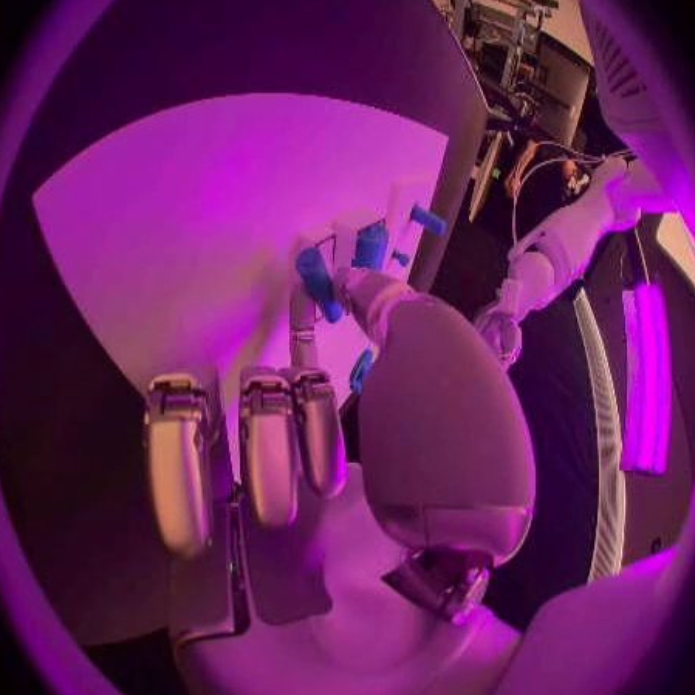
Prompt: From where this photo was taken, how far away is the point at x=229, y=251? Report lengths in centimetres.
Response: The point at x=229, y=251 sits about 8.8 centimetres away.

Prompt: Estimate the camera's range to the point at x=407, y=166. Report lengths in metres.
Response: About 0.180 metres from the camera.

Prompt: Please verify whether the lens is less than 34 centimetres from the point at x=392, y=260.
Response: yes

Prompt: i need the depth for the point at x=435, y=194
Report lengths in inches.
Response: About 11.6 inches.

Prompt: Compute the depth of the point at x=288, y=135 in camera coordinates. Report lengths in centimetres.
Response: 8.0 centimetres, roughly.

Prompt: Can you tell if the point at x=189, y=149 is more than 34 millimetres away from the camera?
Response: yes

